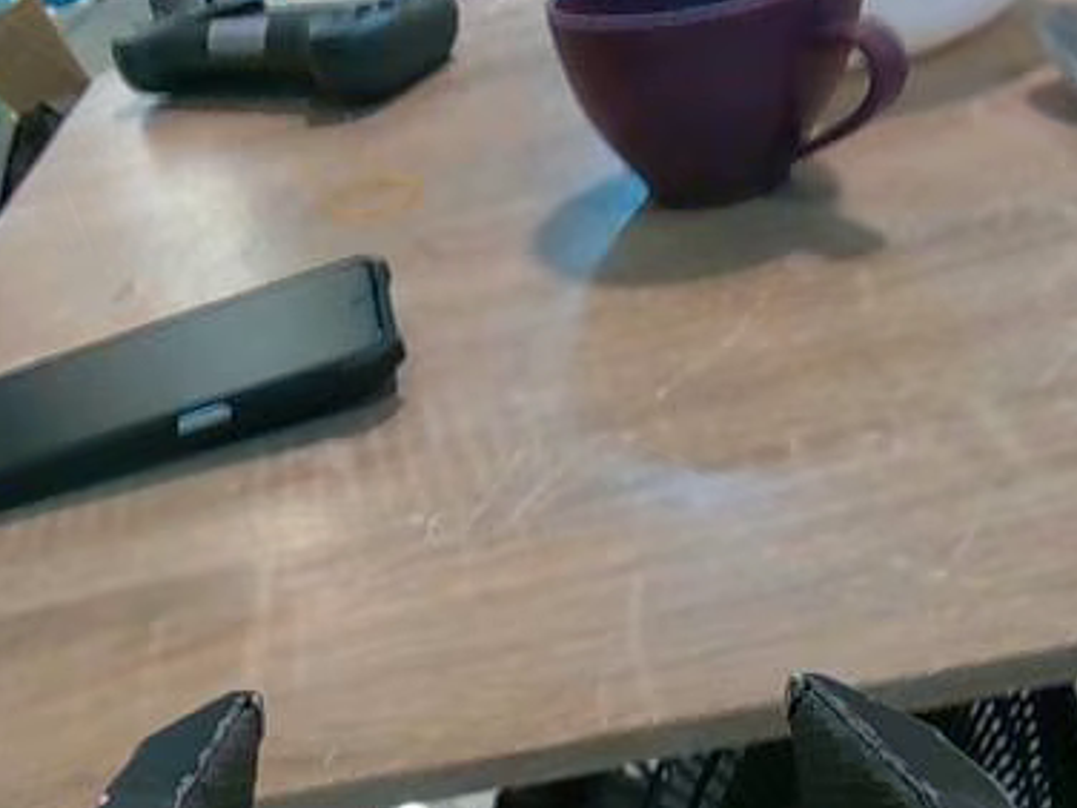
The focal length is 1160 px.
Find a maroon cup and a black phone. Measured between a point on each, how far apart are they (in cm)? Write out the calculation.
Maroon cup: at (700, 47), depth ≈ 33.4 cm
Black phone: at (299, 339), depth ≈ 34.2 cm
Difference across the image ≈ 14.4 cm
Depth difference = 34.2 - 33.4 = 0.8 cm
Total distance = √(difference across the image² + depth difference²) = √(14.4² + 0.8²) = 14.4 cm
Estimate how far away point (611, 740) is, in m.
0.22
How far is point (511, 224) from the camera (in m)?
0.39
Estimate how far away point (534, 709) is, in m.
0.23
